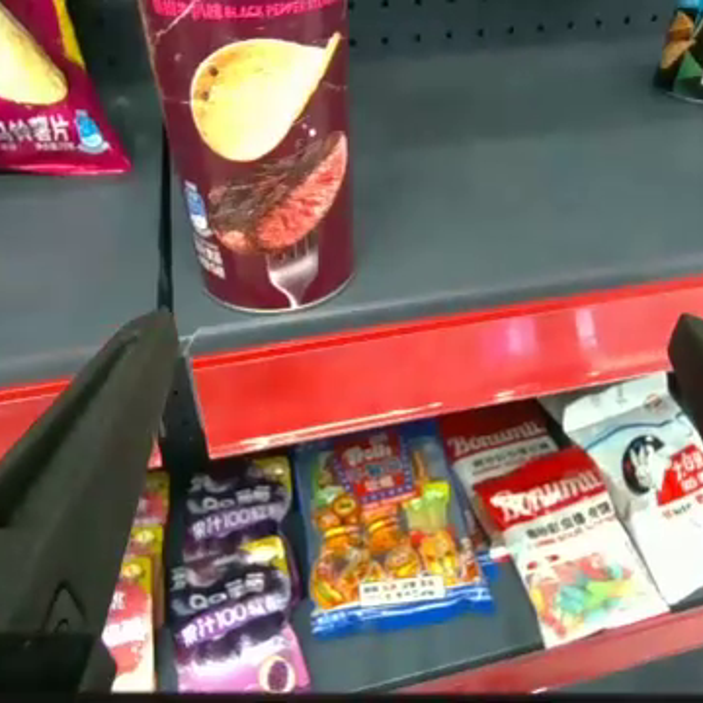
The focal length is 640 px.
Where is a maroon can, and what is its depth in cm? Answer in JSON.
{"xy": [248, 55], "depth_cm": 18.8}
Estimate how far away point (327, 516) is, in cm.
60.7
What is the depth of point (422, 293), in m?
0.254
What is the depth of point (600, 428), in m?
0.668
